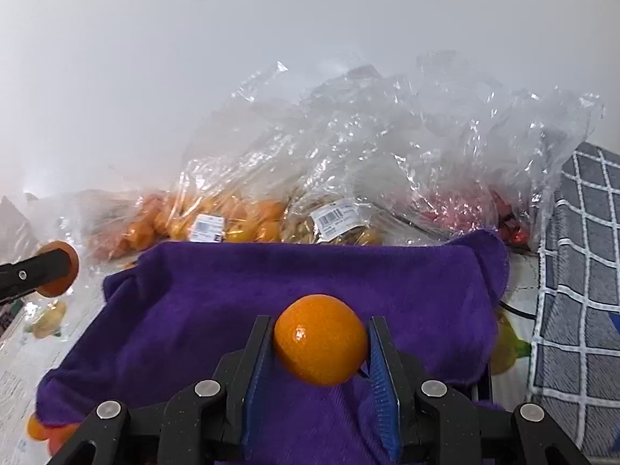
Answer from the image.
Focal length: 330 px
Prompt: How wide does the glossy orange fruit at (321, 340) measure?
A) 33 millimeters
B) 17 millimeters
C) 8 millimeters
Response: A) 33 millimeters

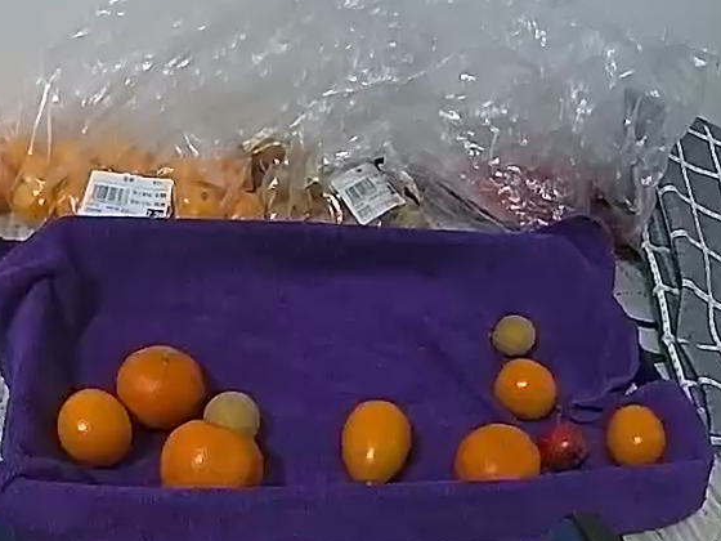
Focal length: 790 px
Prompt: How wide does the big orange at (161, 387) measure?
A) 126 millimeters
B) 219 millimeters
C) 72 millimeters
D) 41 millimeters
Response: D) 41 millimeters

